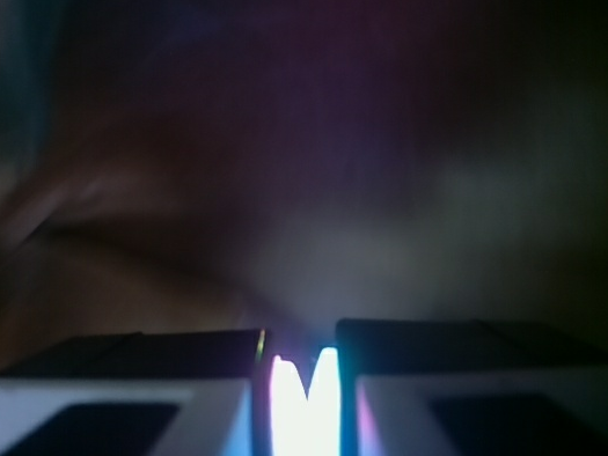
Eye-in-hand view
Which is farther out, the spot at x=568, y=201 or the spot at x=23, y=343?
The spot at x=23, y=343.

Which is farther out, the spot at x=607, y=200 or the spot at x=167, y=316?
The spot at x=167, y=316.

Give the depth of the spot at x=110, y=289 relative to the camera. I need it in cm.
Approx. 11.2 cm.

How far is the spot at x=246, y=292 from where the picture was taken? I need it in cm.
Approx. 10.2 cm.

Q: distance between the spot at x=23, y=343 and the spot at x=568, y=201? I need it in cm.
Approx. 16.2 cm.

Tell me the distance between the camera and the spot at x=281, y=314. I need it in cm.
Approx. 10.0 cm.

